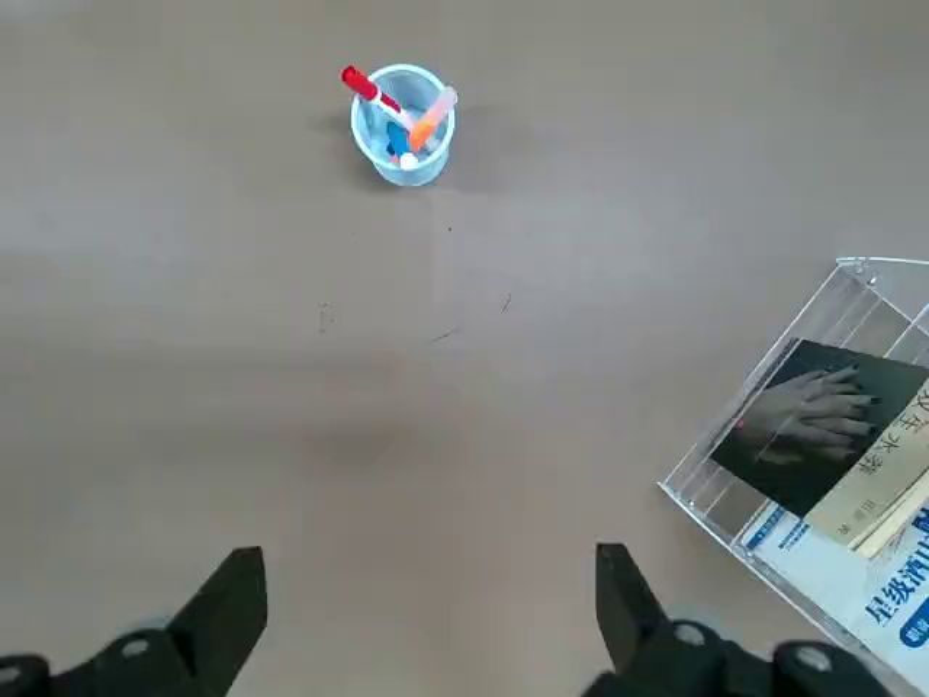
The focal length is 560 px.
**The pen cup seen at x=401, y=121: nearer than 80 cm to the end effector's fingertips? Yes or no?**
Yes.

